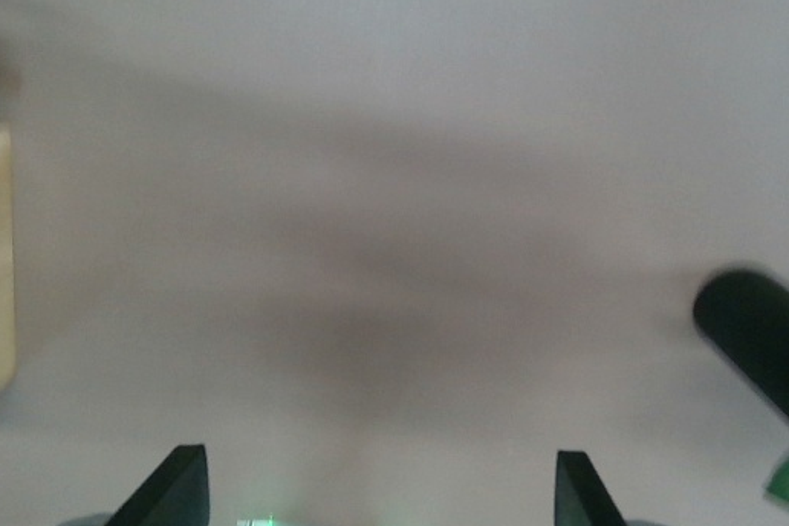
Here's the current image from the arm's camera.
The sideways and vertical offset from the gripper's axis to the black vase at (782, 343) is 31.1 centimetres right and 5.9 centimetres down.
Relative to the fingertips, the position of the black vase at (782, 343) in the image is higher.
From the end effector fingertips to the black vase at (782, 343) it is 44.9 centimetres.
